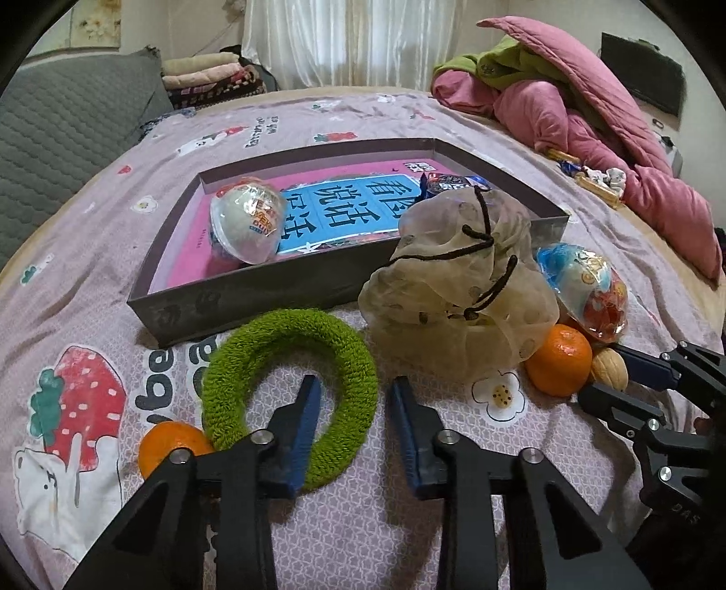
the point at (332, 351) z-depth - 12.1 cm.
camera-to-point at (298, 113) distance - 53.8 cm.
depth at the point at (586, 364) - 10.6 cm.
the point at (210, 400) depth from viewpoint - 9.7 cm.
